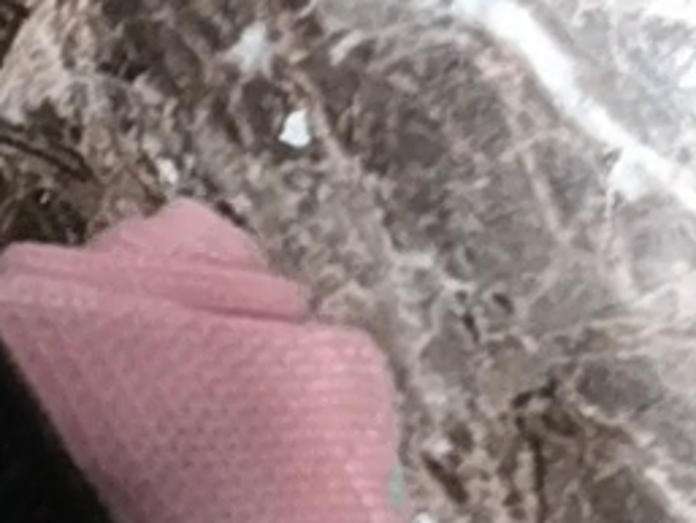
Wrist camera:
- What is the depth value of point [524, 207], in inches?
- 4 inches
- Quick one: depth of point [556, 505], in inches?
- 4 inches
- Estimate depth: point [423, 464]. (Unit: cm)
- 10 centimeters
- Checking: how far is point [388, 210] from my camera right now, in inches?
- 4 inches
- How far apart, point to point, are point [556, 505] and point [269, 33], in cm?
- 6 centimeters
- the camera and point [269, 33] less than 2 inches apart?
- Nope
